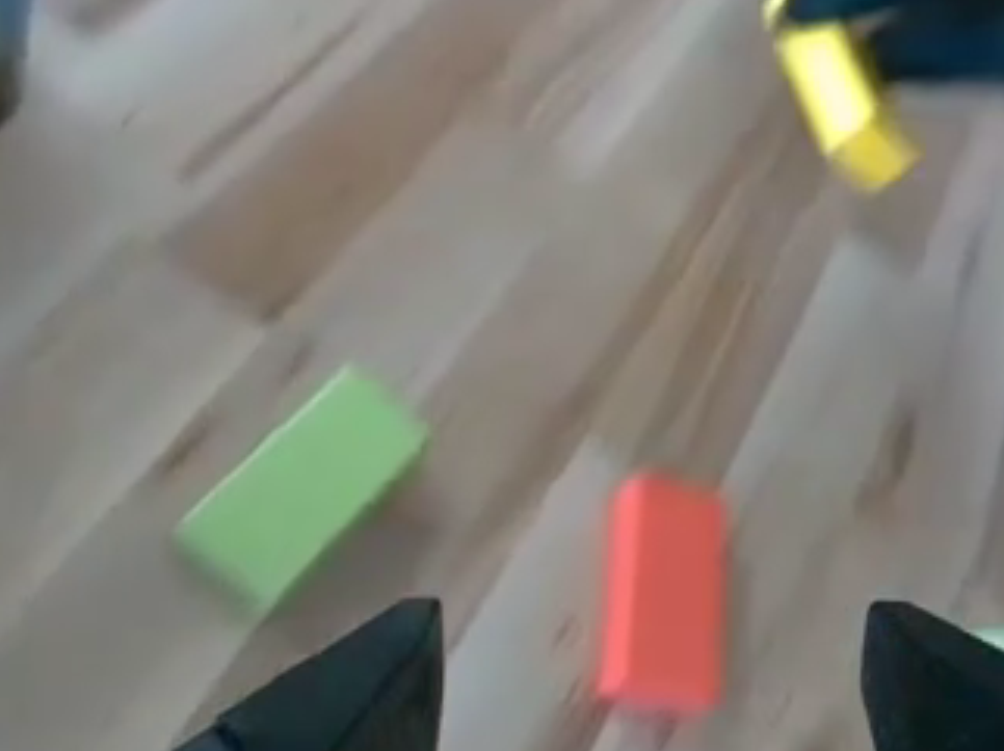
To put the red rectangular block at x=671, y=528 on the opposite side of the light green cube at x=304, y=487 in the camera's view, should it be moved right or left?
left
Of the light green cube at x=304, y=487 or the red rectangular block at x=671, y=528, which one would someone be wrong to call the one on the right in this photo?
the light green cube
